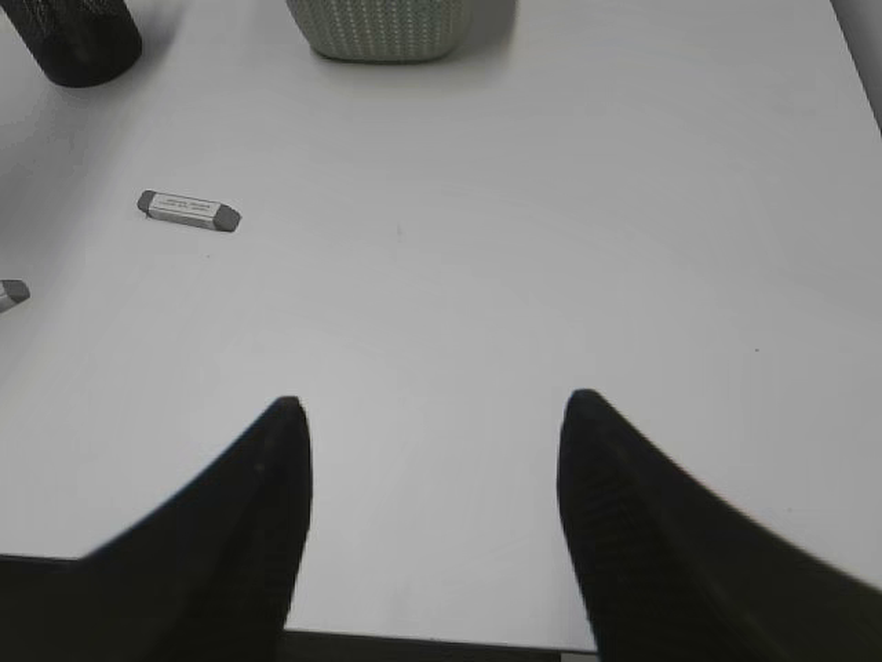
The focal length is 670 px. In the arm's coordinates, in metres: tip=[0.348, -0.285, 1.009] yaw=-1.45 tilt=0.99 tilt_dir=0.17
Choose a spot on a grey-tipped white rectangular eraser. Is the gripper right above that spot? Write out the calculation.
Grey-tipped white rectangular eraser: pixel (170, 207)
Spot straight below the gripper: (469, 625)
Error right in the image: about -0.183 m
Error up in the image: about 0.251 m
Image right, in the arm's axes = (cos(yaw), sin(yaw)) = (cos(-1.45), sin(-1.45)) = (0.121, -0.993)
Image up, in the arm's axes = (-sin(yaw), cos(yaw)) = (0.993, 0.121)
Move = error right * image right + error up * image up = -0.183 * (0.121, -0.993) + 0.251 * (0.993, 0.121) = (0.227, 0.212) m
Target = tip + move = (0.348, -0.285) + (0.227, 0.212) = (0.575, -0.073) m
Length of the move = sqrt(0.227^2 + 0.212^2) = 0.311 m
Lined up (within 0.02 m)? 0.311 >= 0.02, so no
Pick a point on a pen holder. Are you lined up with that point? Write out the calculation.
Pen holder: pixel (356, 31)
Spot straight below the gripper: (469, 625)
Error right in the image: about -0.064 m
Error up in the image: about 0.387 m
Image right, in the arm's axes = (cos(yaw), sin(yaw)) = (cos(-1.45), sin(-1.45)) = (0.121, -0.993)
Image up, in the arm's axes = (-sin(yaw), cos(yaw)) = (0.993, 0.121)
Move = error right * image right + error up * image up = -0.064 * (0.121, -0.993) + 0.387 * (0.993, 0.121) = (0.377, 0.110) m
Target = tip + move = (0.348, -0.285) + (0.377, 0.110) = (0.725, -0.175) m
Length of the move = sqrt(0.377^2 + 0.110^2) = 0.393 m
Lined up (within 0.02 m)? 0.393 >= 0.02, so no
